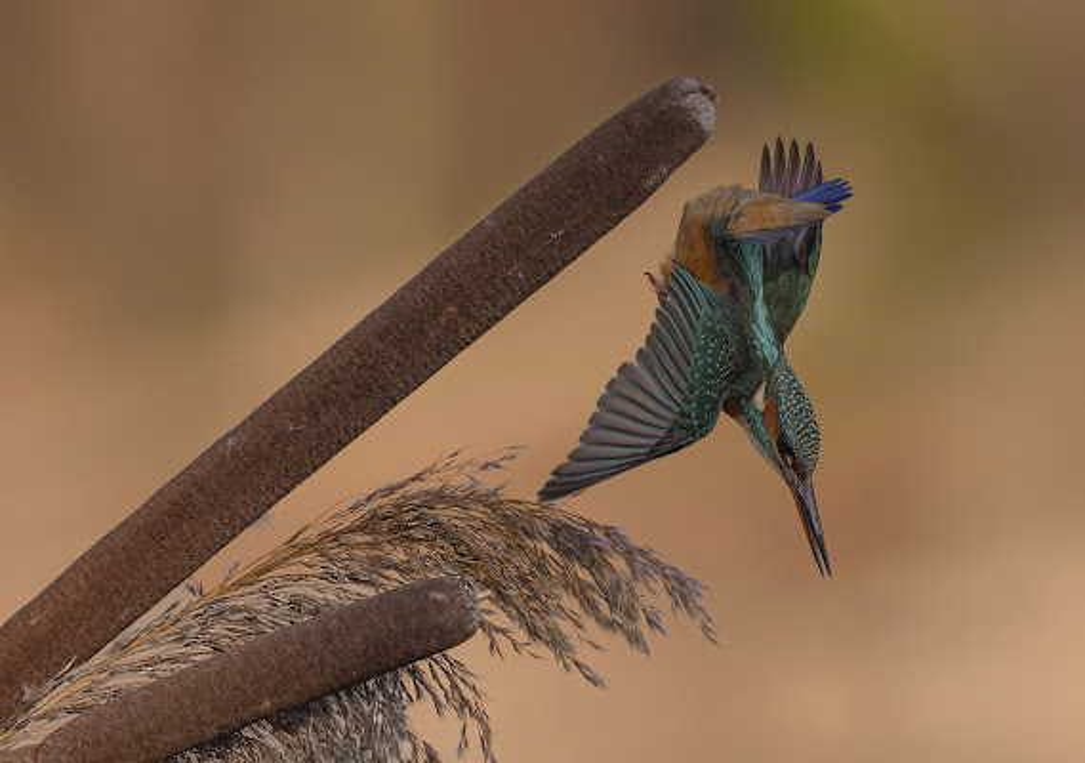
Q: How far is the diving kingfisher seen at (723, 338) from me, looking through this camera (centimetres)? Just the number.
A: 64.9
